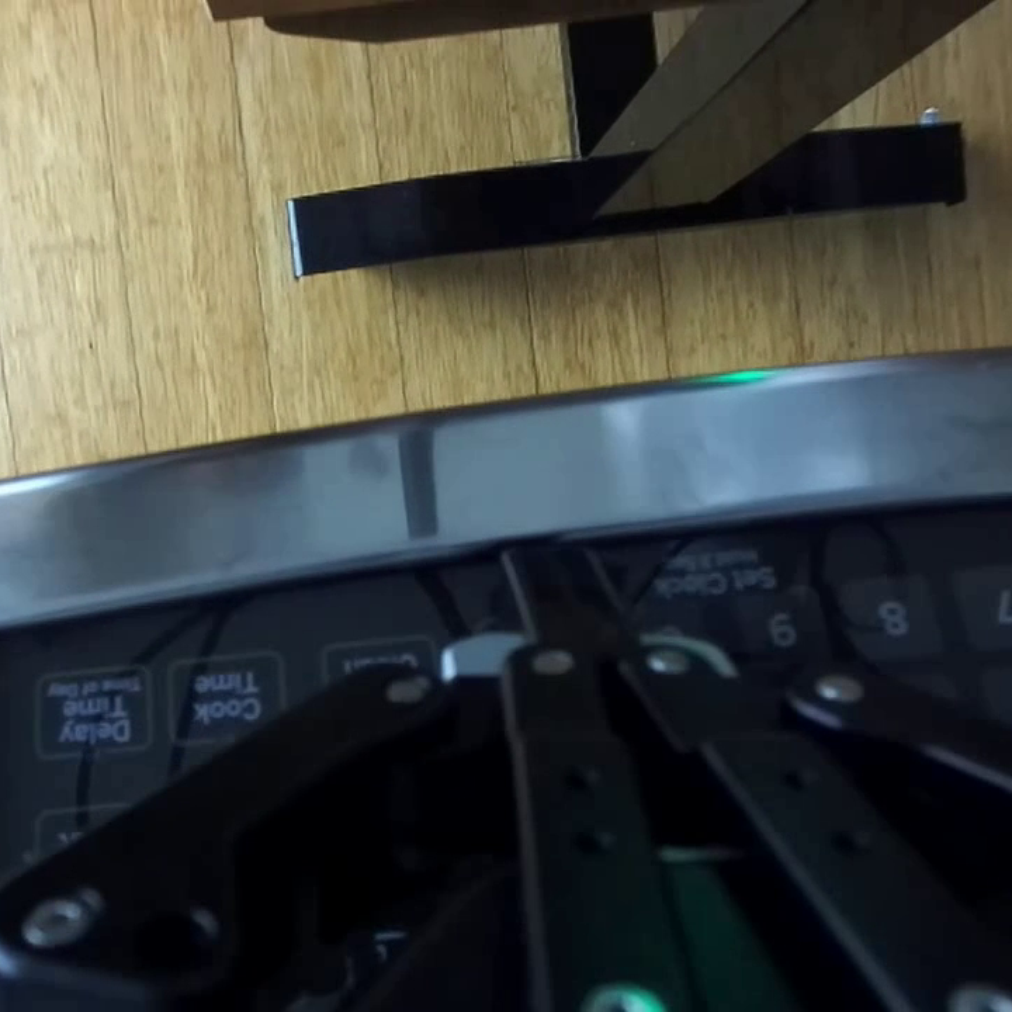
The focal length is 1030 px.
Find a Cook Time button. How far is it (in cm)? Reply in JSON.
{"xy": [226, 702], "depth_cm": 17.4}
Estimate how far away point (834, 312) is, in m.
1.06
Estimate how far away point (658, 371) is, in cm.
106.7
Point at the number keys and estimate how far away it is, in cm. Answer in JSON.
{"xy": [1008, 606], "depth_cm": 17.5}
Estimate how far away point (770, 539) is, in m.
0.18
